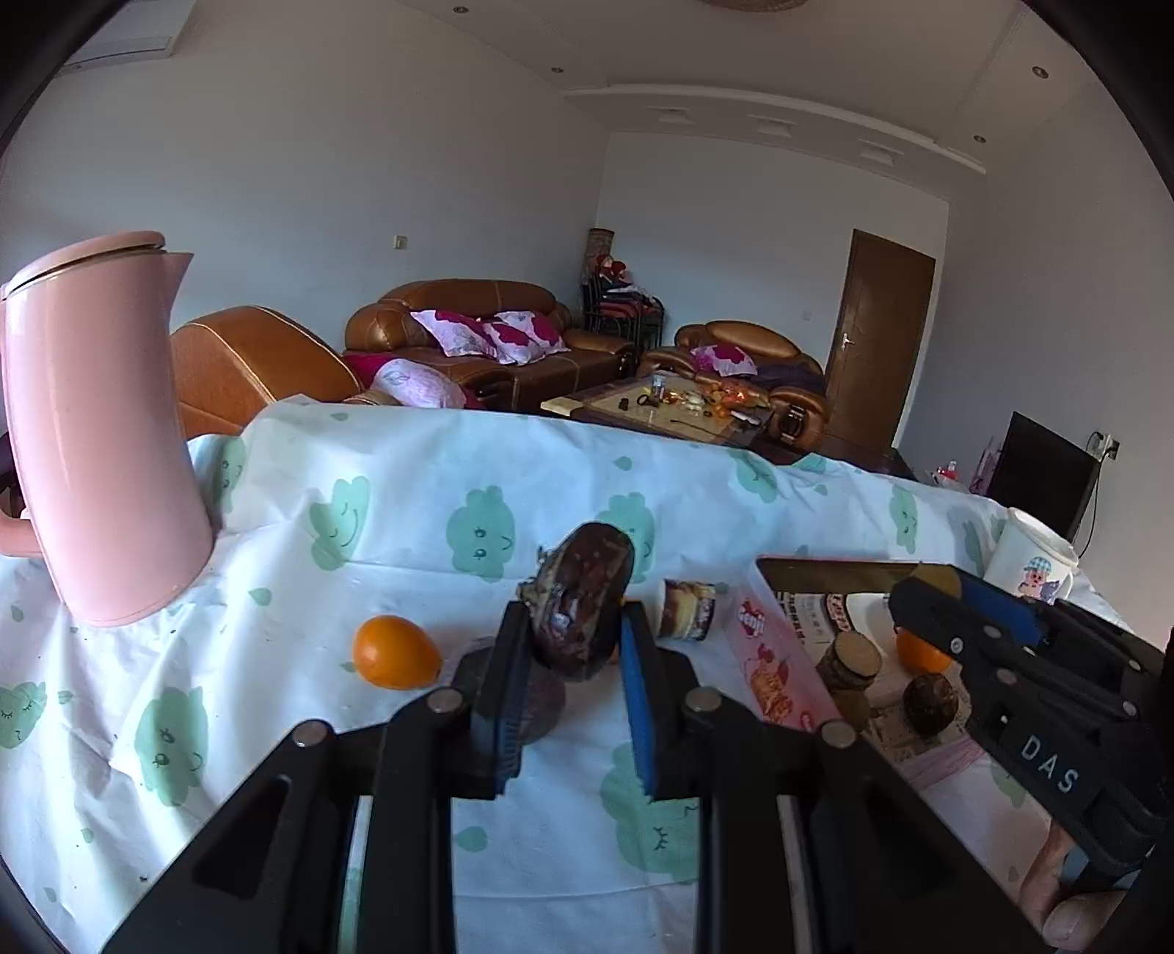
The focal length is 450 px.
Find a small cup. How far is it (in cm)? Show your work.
Pixel: (686, 609)
Edges: (685, 639), (694, 581)
Span in the image = sqrt((694 - 685)^2 + (639 - 581)^2) = 59 px
Actual span ≈ 3.2 cm
Depth = focal length * actual span / span in the image = 450 * 3.2 / 59 = 24.4 cm
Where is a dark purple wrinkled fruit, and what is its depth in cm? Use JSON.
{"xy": [582, 609], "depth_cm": 10.4}
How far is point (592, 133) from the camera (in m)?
3.393
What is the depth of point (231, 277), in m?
1.477
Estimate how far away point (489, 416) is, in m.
0.320
